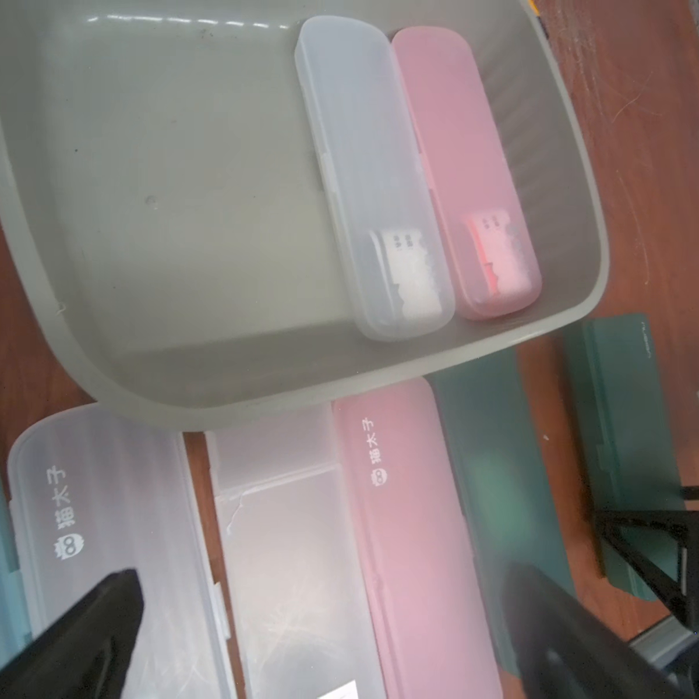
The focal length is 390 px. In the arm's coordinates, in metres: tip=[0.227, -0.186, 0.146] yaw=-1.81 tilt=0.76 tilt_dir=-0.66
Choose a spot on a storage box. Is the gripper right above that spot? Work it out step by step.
Storage box: pixel (142, 115)
Going straight down, the gripper lands at: (241, 508)
Gap right in the picture ≈ -0.067 m
Gap up in the picture ≈ 0.208 m
Picture right, in the arm's axes = (cos(yaw), sin(yaw)) = (cos(-1.81), sin(-1.81)) = (-0.237, -0.972)
Picture up, in the arm's axes = (-sin(yaw), cos(yaw)) = (0.972, -0.237)
Move = gap right × picture right + gap up × picture up = -0.067 × (-0.237, -0.972) + 0.208 × (0.972, -0.237) = (0.218, 0.016) m
Goal = tip + move = (0.227, -0.186) + (0.218, 0.016) = (0.445, -0.170) m
Length of the move = √(0.218² + 0.016²) = 0.219 m
Lined up (within 0.02 m)? 0.219 ≥ 0.02, so no
